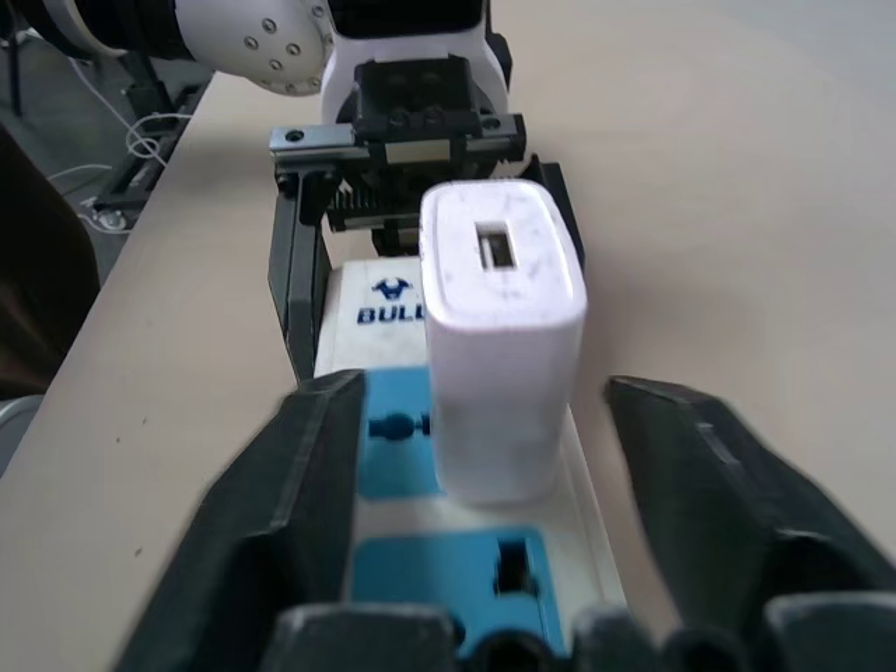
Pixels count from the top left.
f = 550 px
length of the white charger at (499, 349):
6 centimetres
the white charger at (499, 349) width, estimated:
2 centimetres
measured depth of the white charger at (499, 349):
8 centimetres
